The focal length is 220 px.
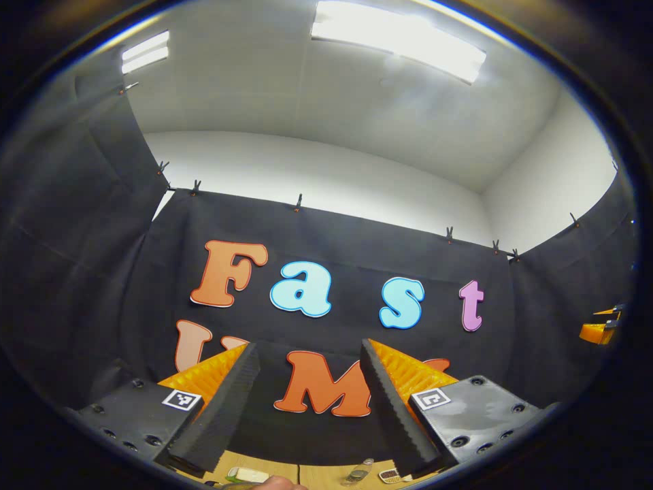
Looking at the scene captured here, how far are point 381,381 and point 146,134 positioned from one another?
2817mm

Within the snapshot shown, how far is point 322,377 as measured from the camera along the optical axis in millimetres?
559

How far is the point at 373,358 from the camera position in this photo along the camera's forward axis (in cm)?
11.4

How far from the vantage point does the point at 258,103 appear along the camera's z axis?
136.2 cm

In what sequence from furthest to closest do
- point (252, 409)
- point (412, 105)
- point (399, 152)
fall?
point (399, 152) → point (412, 105) → point (252, 409)

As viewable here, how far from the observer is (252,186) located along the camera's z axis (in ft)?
4.51

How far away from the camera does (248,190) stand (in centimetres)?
135.3

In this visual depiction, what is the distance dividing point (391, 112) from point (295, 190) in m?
1.04

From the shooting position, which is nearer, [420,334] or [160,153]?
[420,334]

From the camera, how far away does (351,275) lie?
707 millimetres

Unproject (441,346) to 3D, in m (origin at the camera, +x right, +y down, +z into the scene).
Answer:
(0.403, 0.385, 0.590)

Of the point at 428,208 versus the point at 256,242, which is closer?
the point at 256,242

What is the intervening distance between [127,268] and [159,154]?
1495 millimetres

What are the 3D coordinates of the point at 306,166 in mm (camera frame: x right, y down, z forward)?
(-141, -673, 1538)

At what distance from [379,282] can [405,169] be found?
1.46 meters

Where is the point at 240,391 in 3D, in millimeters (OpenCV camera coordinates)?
(-45, 92, 87)

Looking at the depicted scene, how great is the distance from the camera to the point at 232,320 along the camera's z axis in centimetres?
62.3

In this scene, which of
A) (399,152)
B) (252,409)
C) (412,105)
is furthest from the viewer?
(399,152)

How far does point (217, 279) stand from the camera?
67.4 centimetres

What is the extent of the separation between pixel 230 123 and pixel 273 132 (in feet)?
1.39

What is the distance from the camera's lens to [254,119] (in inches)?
60.24

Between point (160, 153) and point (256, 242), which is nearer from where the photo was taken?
point (256, 242)

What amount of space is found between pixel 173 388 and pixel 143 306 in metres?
0.84
